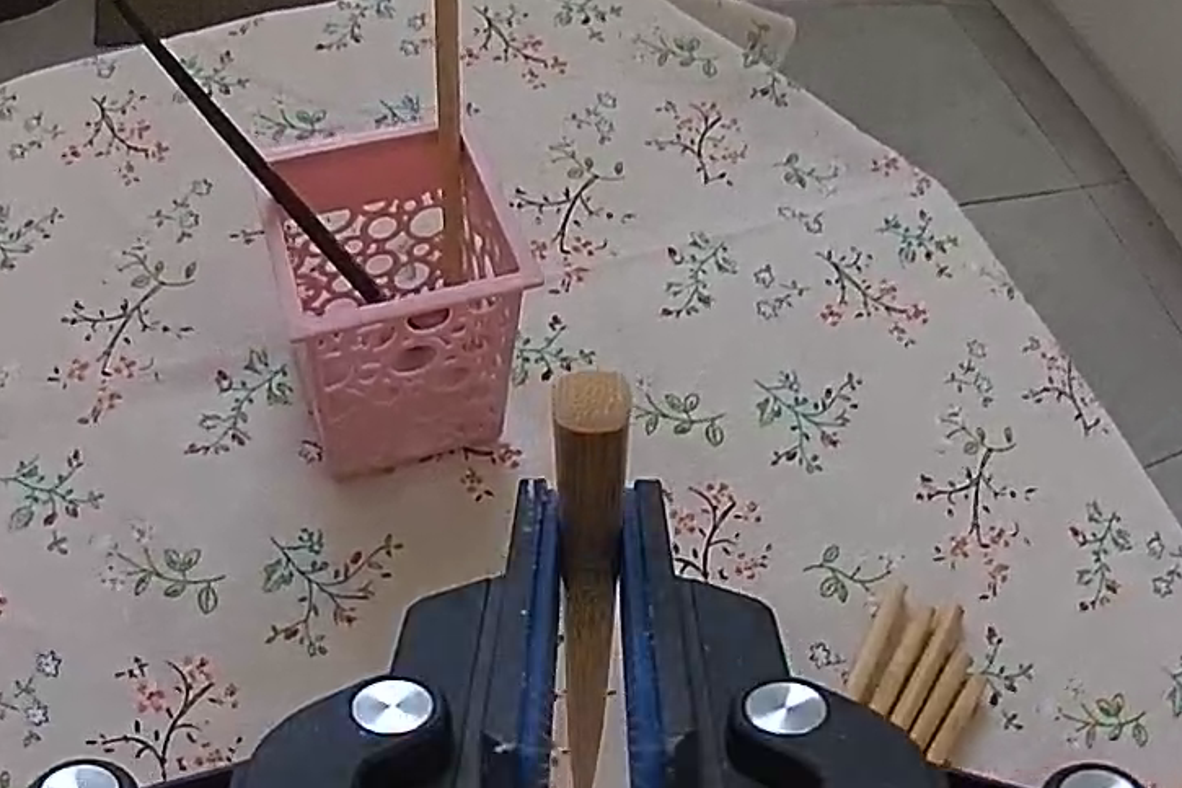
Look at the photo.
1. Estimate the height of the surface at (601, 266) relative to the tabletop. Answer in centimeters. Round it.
0 centimeters
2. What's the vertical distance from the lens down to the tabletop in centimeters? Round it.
33 centimeters
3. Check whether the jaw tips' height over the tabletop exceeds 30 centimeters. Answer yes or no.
no
